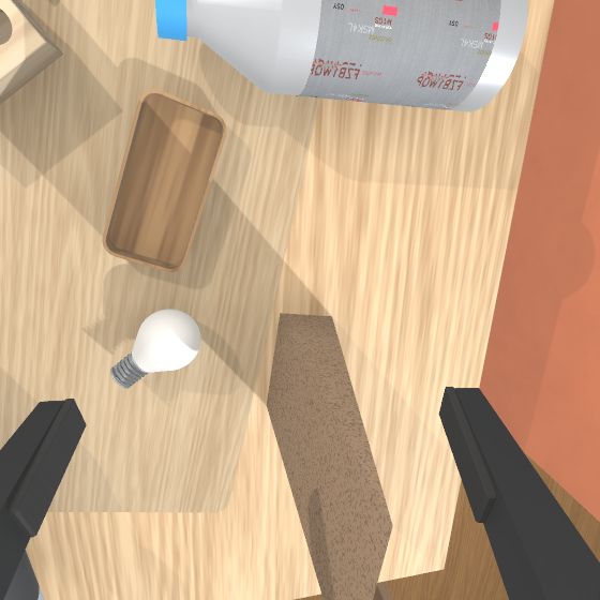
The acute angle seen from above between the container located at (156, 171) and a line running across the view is 69°.
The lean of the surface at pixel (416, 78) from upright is 45°.
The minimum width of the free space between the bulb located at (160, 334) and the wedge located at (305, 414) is 5.3 cm.
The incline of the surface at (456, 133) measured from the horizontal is 0°.
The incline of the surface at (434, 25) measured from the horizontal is 5°.
